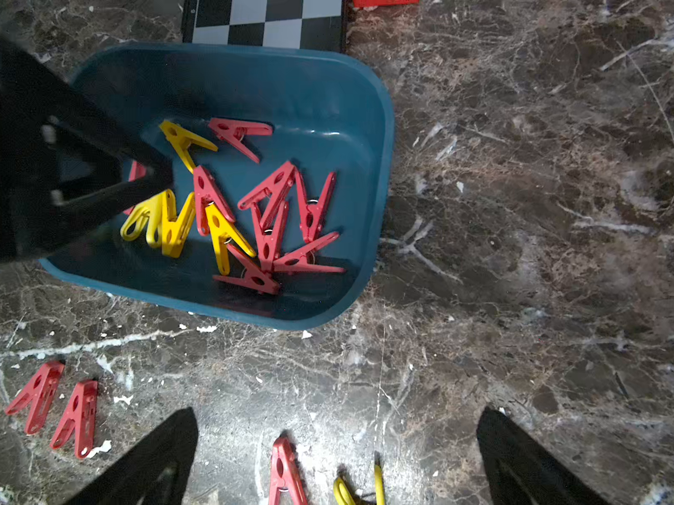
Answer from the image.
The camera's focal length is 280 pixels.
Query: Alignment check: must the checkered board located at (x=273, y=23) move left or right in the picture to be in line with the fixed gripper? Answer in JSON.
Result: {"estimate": "right"}
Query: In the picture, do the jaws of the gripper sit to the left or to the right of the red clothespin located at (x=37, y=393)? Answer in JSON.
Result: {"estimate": "right"}
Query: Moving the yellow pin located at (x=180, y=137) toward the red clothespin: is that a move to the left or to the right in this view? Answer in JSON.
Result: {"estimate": "left"}
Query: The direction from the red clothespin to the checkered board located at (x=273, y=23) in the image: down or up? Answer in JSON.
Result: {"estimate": "up"}
